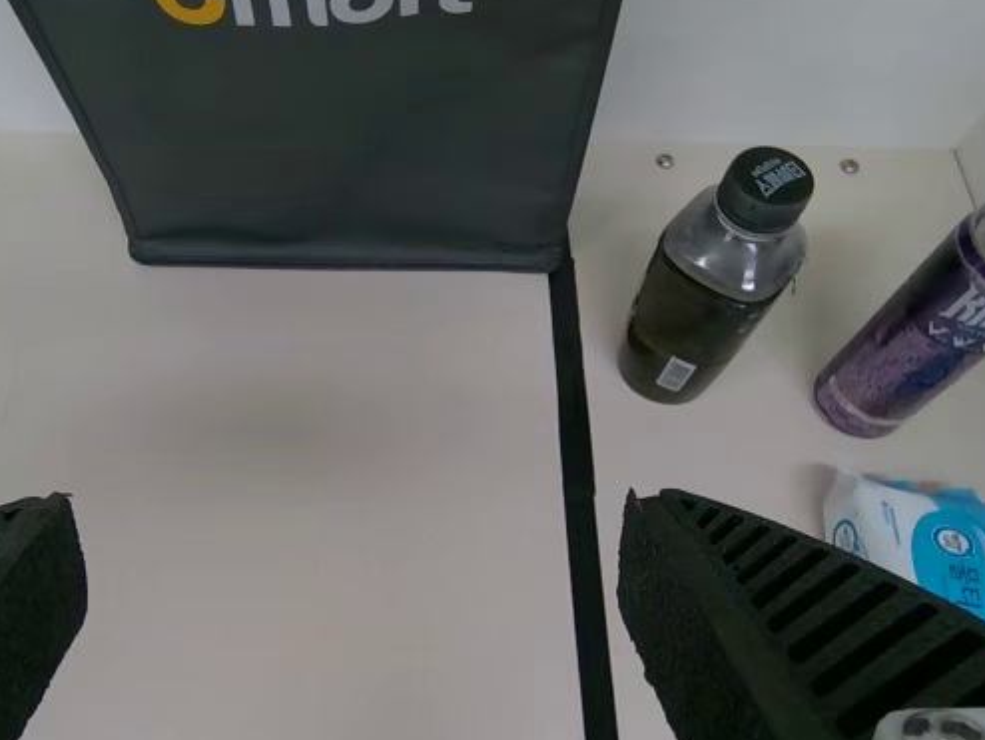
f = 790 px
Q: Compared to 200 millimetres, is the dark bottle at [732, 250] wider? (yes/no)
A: no
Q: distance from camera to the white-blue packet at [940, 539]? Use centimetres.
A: 40.4 centimetres
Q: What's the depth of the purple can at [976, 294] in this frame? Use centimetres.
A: 37.2 centimetres
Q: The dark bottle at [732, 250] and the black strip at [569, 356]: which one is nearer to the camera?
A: the dark bottle
